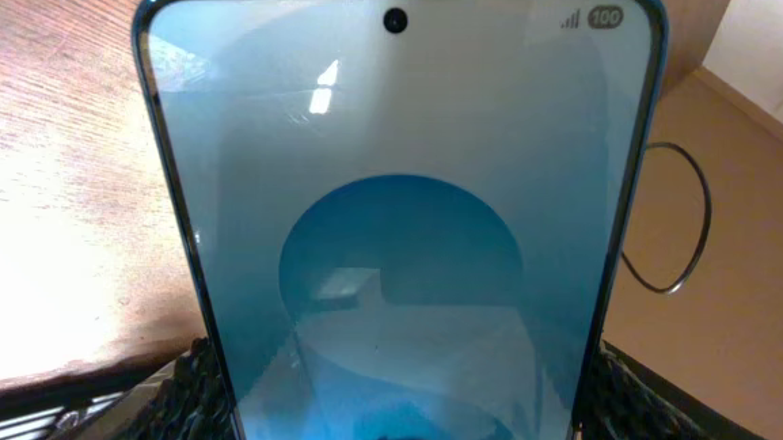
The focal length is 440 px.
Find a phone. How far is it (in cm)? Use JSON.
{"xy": [402, 118], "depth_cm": 6.9}
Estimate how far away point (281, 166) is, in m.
0.073
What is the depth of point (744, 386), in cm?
67.1
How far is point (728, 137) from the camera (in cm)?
77.0
